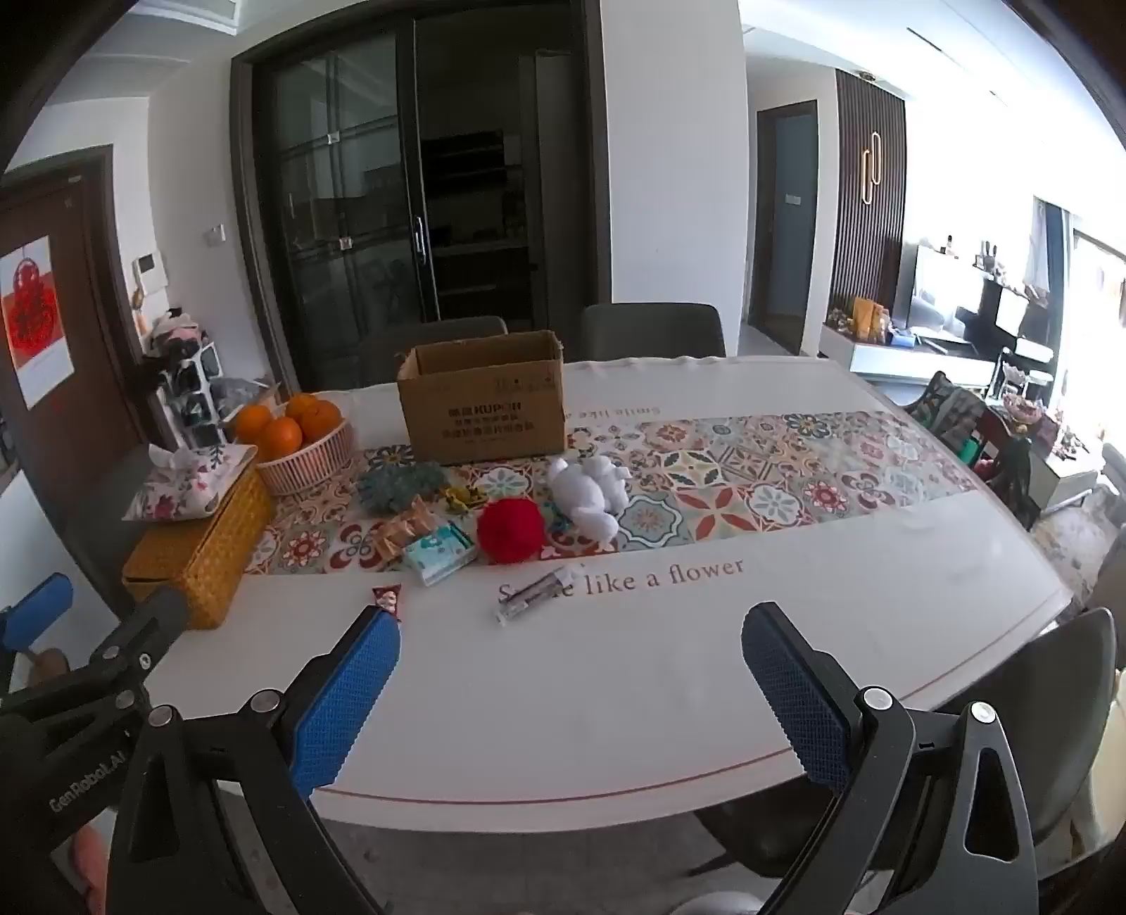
**Can you measure the red pompom located at (510, 526) to the cardboard box located at (486, 398), in centimetres?**
approximately 20.9 cm

**Any idea how wide the red pompom is, in centimetres?**
approximately 7.4 cm

**How wide is the cardboard box from the gripper's point of view, in centimetres?**
approximately 22.7 cm

**Between the cardboard box and the red pompom, which is at greater depth?**
the cardboard box

